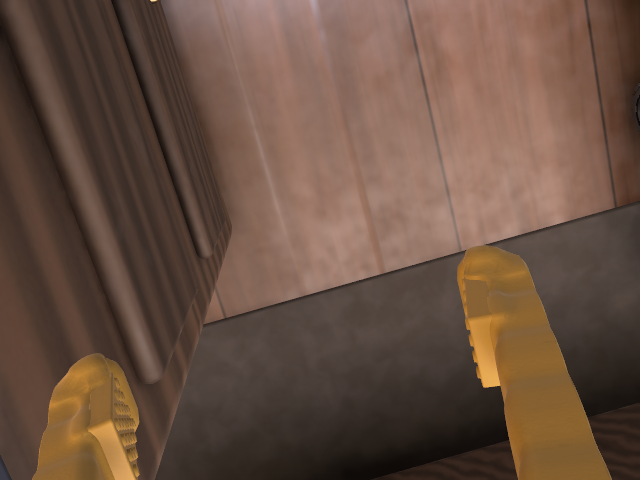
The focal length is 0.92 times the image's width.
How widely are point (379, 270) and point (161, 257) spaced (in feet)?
2.095

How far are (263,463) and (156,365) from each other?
31.62 inches

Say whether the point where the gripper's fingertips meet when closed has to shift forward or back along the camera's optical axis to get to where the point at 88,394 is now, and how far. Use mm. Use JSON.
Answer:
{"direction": "back", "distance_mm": 22}

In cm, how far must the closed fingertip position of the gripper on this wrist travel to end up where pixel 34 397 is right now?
12.7

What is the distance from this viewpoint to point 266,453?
1.071 m

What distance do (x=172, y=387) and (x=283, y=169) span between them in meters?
0.592

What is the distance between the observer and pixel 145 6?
2.072 ft

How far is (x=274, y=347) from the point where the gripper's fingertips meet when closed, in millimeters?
871

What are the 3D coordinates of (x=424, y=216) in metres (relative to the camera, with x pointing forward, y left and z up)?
(0.996, -0.177, 0.040)

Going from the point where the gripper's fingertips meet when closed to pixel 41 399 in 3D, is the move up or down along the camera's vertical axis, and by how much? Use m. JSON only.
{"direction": "down", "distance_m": 0.036}

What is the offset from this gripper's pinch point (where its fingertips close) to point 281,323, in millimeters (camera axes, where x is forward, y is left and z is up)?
(844, 59, -115)

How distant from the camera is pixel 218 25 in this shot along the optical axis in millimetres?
901

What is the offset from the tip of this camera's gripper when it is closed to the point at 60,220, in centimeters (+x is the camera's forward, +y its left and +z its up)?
(13.3, 12.7, 3.8)

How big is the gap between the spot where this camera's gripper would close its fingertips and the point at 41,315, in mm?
143

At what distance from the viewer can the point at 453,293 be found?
40.37 inches

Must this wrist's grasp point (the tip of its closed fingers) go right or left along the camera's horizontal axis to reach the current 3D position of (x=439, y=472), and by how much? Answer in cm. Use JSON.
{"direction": "right", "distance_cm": 18.4}

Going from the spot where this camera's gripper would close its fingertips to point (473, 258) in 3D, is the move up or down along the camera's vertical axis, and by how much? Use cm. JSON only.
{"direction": "up", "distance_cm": 2.3}

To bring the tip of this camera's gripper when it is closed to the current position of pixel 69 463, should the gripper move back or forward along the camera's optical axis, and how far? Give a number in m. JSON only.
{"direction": "back", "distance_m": 0.051}

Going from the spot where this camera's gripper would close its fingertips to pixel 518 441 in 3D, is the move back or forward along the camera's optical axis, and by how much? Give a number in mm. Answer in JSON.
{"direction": "back", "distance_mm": 79}

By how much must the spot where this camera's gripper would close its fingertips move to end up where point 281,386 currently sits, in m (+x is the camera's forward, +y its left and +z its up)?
(0.871, 0.061, -0.231)
